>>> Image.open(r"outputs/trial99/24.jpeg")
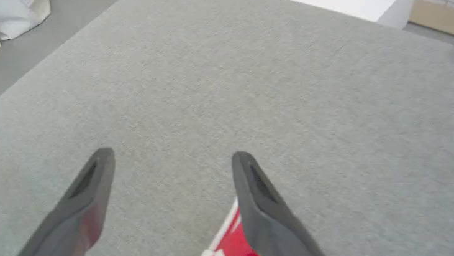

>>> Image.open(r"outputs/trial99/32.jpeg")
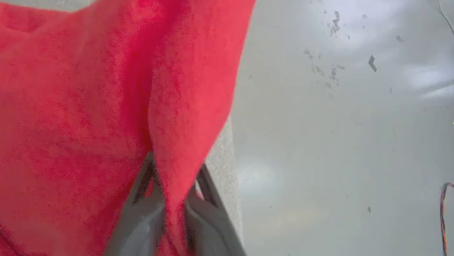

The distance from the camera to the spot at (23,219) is 11.5 cm.
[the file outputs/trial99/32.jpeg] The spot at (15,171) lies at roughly 11.0 cm from the camera.
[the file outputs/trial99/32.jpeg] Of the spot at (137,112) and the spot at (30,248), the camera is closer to the spot at (137,112).
